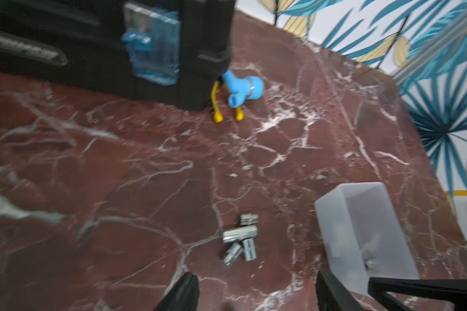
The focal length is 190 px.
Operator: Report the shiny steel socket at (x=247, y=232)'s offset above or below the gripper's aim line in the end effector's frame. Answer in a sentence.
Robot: In the tool frame, the vertical correction needed to align with the shiny steel socket at (x=247, y=232) is 101 mm down.
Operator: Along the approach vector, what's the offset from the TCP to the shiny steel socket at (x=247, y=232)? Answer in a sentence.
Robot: Only counting the approach direction, the shiny steel socket at (x=247, y=232) is forward of the fingertip plane by 136 mm.
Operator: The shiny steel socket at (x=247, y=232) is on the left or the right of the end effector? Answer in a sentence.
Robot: The lateral correction needed for the shiny steel socket at (x=247, y=232) is to the left.
